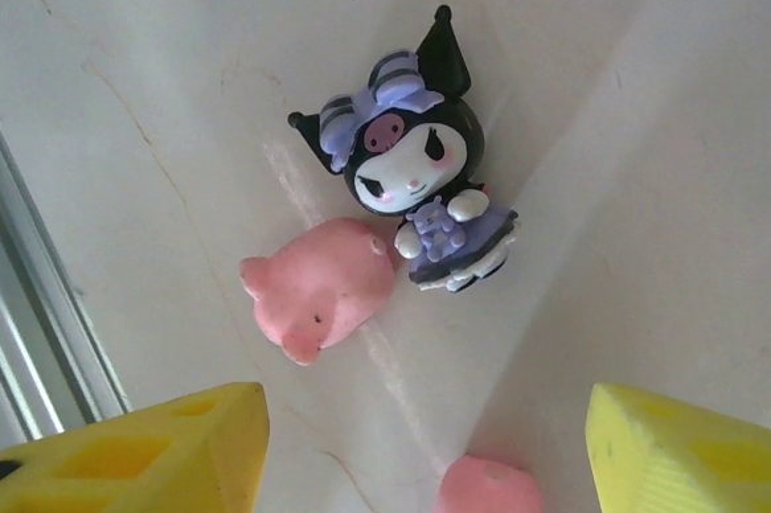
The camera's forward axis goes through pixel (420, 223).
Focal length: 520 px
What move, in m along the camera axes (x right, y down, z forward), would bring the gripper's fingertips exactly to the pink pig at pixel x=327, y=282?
(-0.026, -0.018, 0.042)
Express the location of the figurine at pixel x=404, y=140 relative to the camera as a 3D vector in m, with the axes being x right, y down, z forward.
(-0.004, -0.019, 0.123)
